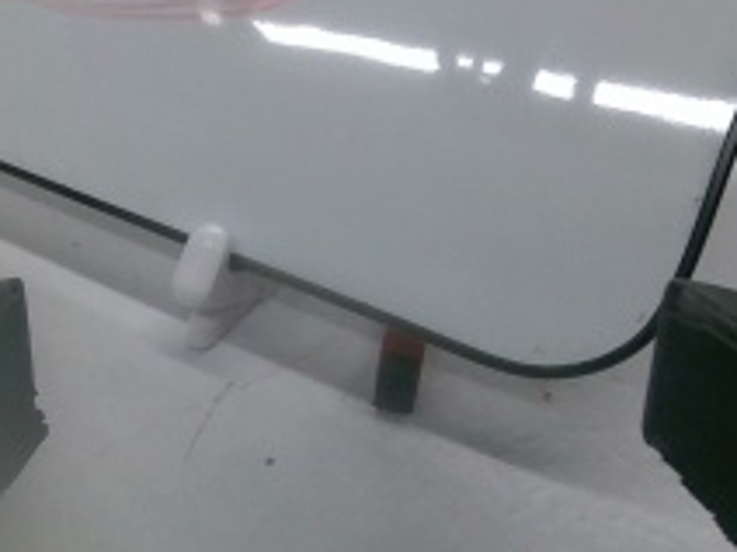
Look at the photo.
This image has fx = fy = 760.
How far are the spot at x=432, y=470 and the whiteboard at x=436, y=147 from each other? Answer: 7.8 cm
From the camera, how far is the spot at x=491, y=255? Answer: 18.2 cm
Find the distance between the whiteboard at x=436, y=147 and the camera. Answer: 18.7 cm
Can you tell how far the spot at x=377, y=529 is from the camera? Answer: 17.3 cm
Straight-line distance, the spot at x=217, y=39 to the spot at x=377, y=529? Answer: 13.5 cm
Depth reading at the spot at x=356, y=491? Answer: 18.0 cm
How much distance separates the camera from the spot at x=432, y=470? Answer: 18.6 cm
